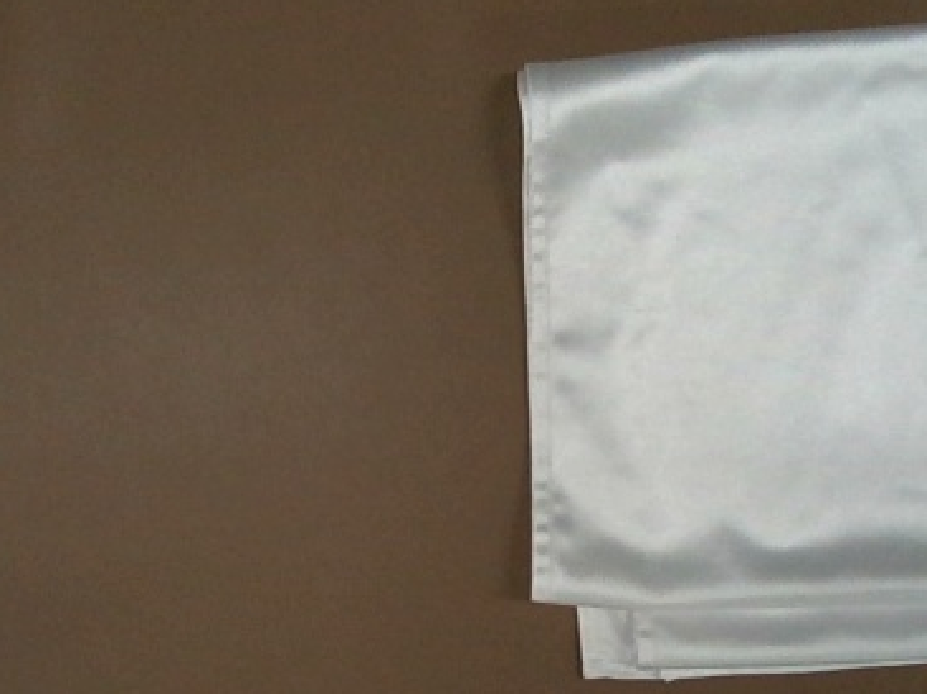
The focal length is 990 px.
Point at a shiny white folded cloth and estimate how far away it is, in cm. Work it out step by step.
Position in the image: (918, 340)
Opposite edges: (886, 31), (924, 663)
Apparent span = √((924 − 886)² + (663 − 31)²) = 633 px
Actual span ≈ 35.8 cm
Depth = focal length × actual span / apparent span = 990 × 35.8 / 633 = 56.0 cm
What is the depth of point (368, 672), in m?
0.584
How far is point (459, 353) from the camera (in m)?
0.577
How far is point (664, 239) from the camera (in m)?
0.564
